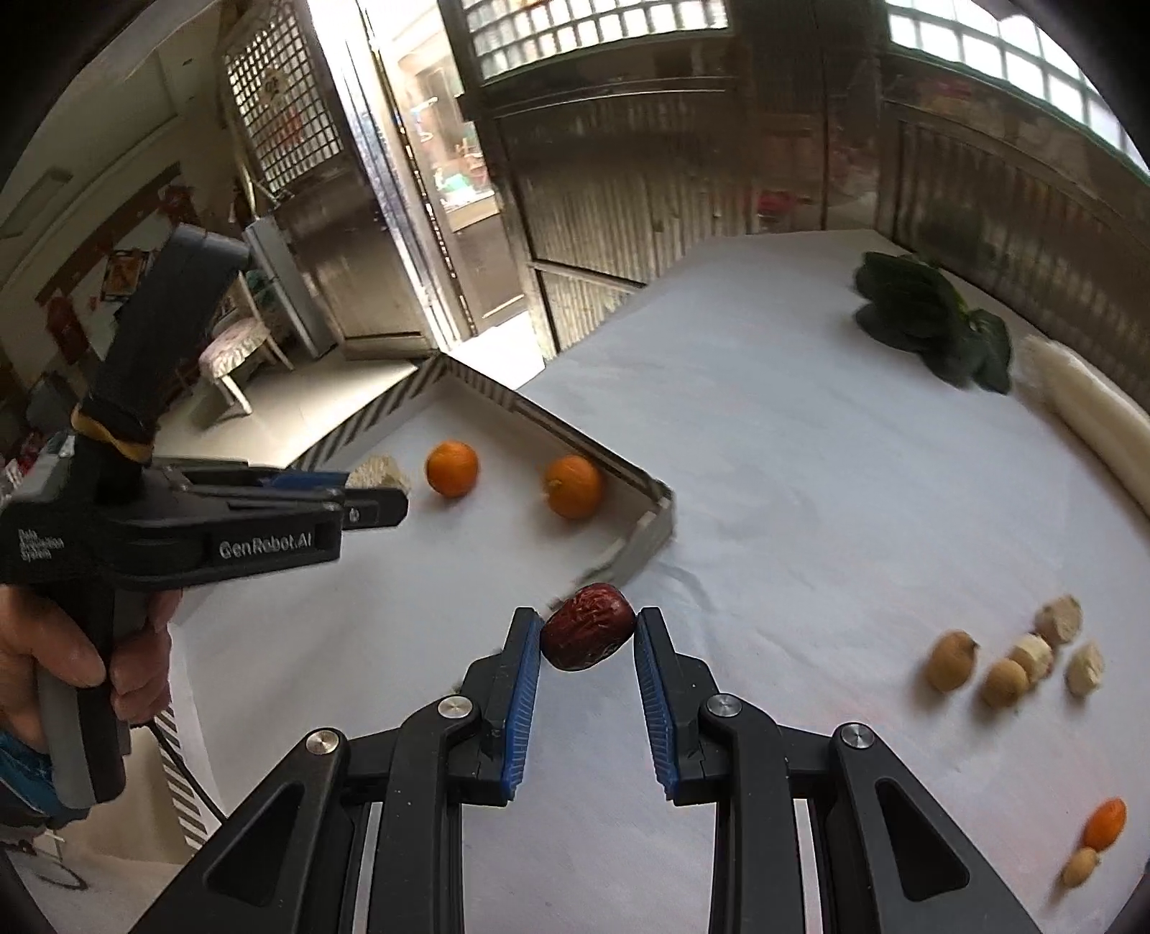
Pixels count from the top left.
If the image is revealed gradually from the bottom up, which of the small orange at <453, 465> or the red date appears last?
the small orange
If the only one of the red date and the small orange at <453, 465> left unmoved is the one nearest the lens, is the small orange at <453, 465> left unmoved?
no
A graduated filter darkens the photo progressively toward its top edge. Which of the small orange at <453, 465> or the red date gets darkened more?
the small orange
If the red date were picked up and set down right beside the small orange at <453, 465>, would it have moved mostly toward the camera or away from the camera?
away from the camera
